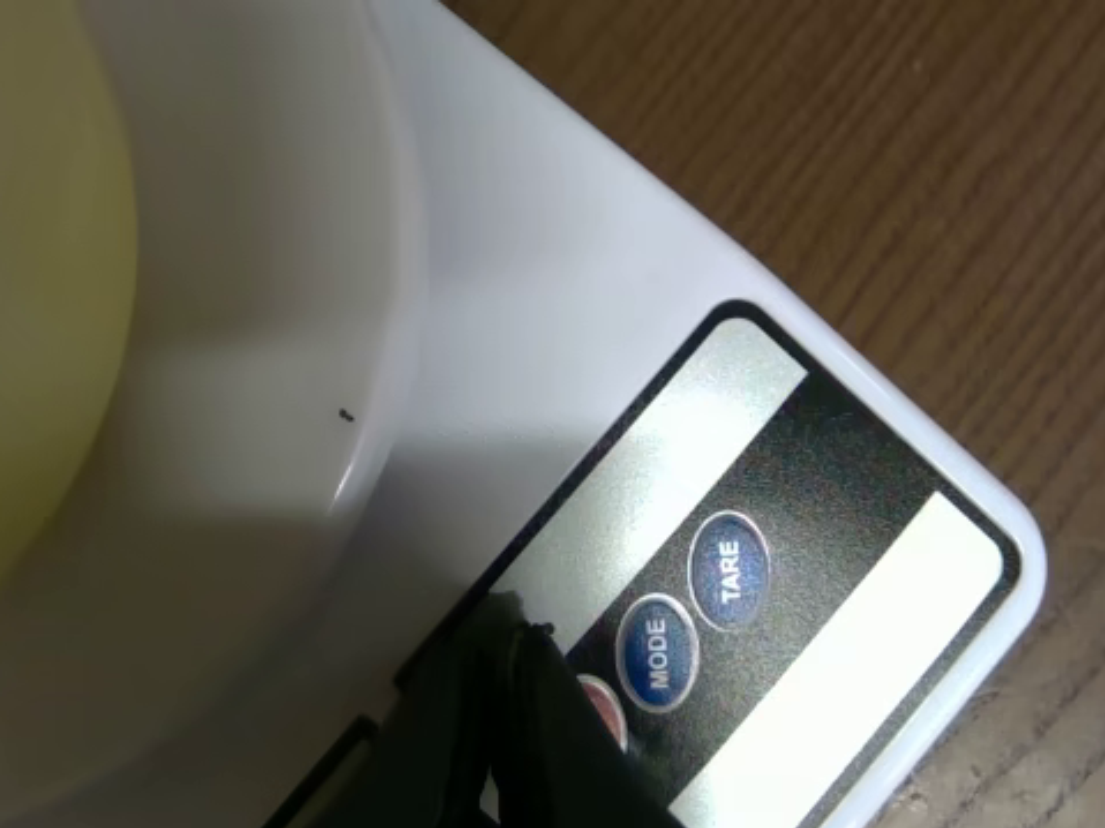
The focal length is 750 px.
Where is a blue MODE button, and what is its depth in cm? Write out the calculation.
Pixel: (658, 633)
Endpoints: (657, 593), (657, 711)
Apparent size = 711 - 593 = 118 px
Actual size ≈ 1.5 cm
Distance = focal length * actual size / apparent size = 750 * 1.5 / 118 = 9.5 cm
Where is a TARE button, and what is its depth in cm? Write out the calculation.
Pixel: (730, 550)
Endpoints: (728, 513), (728, 628)
Apparent size = 628 - 513 = 115 px
Actual size ≈ 1.5 cm
Distance = focal length * actual size / apparent size = 750 * 1.5 / 115 = 9.8 cm
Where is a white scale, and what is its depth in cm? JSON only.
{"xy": [582, 268], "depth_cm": 9.9}
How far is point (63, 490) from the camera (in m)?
0.08
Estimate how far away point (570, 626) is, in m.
0.10
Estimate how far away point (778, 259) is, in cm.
12.1
